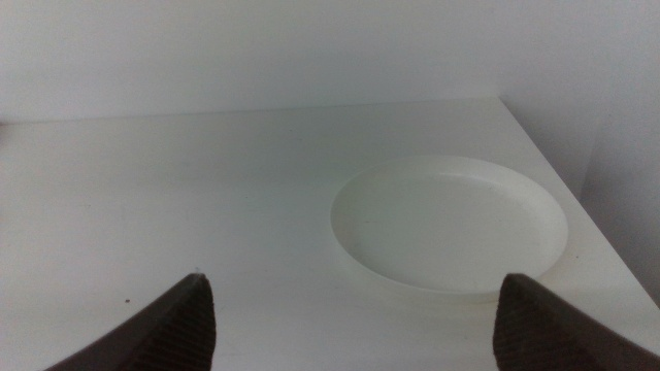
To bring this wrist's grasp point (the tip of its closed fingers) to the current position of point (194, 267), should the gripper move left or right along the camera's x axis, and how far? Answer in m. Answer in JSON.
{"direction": "left", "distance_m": 0.113}

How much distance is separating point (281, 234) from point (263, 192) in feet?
0.234

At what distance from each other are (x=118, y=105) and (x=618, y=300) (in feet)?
1.985

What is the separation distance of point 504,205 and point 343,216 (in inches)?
5.49

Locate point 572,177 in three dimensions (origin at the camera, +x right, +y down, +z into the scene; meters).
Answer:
(0.351, -0.010, 0.679)

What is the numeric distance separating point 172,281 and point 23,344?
101mm

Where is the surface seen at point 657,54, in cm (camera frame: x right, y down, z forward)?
(36.0, -14.4, 51.4)

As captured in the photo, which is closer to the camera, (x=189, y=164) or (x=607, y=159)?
(x=189, y=164)

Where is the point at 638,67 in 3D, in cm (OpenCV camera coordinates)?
(36.1, -13.7, 54.8)

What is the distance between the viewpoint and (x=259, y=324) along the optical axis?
314 mm

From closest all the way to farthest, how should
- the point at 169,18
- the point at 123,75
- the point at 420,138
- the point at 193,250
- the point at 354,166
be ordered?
the point at 193,250 < the point at 354,166 < the point at 420,138 < the point at 169,18 < the point at 123,75

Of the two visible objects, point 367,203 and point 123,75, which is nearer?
point 367,203

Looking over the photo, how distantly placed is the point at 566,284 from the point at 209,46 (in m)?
0.477

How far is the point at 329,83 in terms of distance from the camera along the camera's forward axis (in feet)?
2.004

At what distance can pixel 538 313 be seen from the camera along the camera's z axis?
0.096 metres

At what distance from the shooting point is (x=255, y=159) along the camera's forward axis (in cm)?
51.1

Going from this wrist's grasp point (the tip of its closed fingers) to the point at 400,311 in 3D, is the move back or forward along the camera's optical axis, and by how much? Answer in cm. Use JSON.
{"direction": "forward", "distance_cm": 19.8}

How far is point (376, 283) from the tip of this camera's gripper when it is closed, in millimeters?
221

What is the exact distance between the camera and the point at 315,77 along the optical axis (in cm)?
60.7

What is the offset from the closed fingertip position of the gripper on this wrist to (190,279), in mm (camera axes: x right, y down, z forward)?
(-40, -9, -7)

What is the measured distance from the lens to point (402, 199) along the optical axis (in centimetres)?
42.0

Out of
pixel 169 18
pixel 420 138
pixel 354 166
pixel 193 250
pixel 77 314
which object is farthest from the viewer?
pixel 169 18

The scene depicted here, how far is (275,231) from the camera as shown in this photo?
399 millimetres

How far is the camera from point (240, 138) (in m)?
0.556

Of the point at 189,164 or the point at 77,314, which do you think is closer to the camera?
the point at 77,314

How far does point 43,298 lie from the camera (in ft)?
1.128

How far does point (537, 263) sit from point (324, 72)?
14.44 inches
